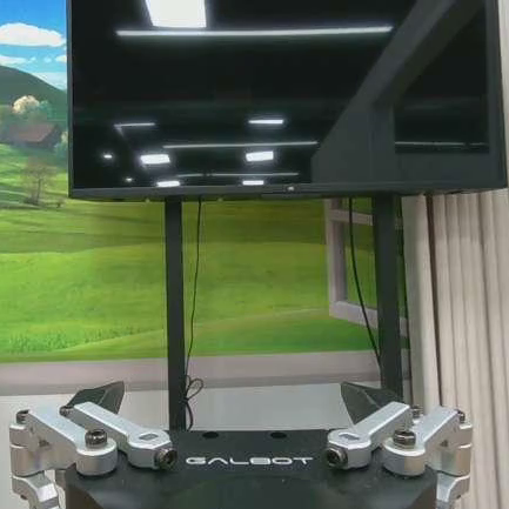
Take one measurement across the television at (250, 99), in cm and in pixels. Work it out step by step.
True size ≈ 95.7 cm
Endpoints: (69, 99), (500, 99)
Size in pixels = 500 - 69 = 431 px
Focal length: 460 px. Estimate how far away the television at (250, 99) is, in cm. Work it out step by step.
Depth = focal length · true size / size in pixels = 460 · 95.7 / 431 = 102.1 cm
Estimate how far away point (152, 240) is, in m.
1.229
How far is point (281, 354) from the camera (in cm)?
123.1
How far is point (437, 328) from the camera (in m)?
1.127
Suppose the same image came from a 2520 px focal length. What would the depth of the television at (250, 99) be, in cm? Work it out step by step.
Depth = focal length · true size / size in pixels = 2520 · 95.7 / 431 = 559.5 cm
